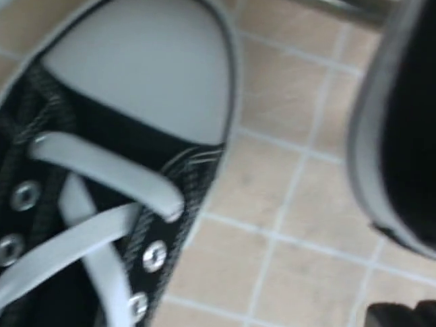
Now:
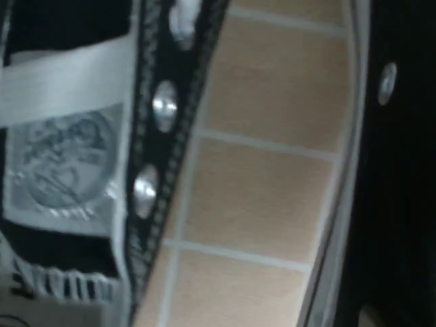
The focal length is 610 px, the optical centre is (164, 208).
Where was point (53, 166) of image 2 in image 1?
out of view
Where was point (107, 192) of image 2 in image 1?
out of view
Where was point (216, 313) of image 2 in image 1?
out of view
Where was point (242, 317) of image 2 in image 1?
out of view
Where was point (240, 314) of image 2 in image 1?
out of view
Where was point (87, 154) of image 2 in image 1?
out of view
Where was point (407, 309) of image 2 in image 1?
on the gripper
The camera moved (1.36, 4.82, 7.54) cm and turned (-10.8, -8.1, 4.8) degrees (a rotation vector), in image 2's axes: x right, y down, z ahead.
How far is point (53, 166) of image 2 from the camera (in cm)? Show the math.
In image 1: out of view, so can't triangulate
Depth by eye ≈ 12.3 cm
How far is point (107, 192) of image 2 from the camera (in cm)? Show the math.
In image 1: out of view, so can't triangulate
Depth by eye ≈ 11.9 cm
